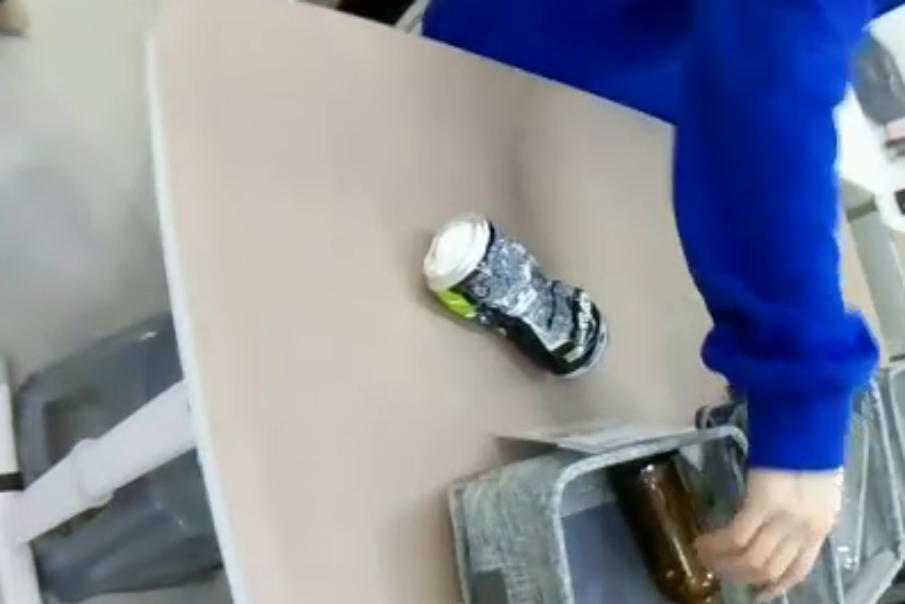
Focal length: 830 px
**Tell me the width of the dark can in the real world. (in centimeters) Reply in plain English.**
5.1 centimeters or so.

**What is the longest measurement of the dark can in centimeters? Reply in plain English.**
Somewhere around 13.7 centimeters.

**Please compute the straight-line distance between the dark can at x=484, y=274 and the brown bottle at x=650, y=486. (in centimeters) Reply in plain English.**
Straight line: 19.6 centimeters.

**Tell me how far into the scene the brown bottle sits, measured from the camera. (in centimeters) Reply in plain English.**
Maybe 58.1 centimeters.

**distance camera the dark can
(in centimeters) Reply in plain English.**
About 49.8 centimeters.

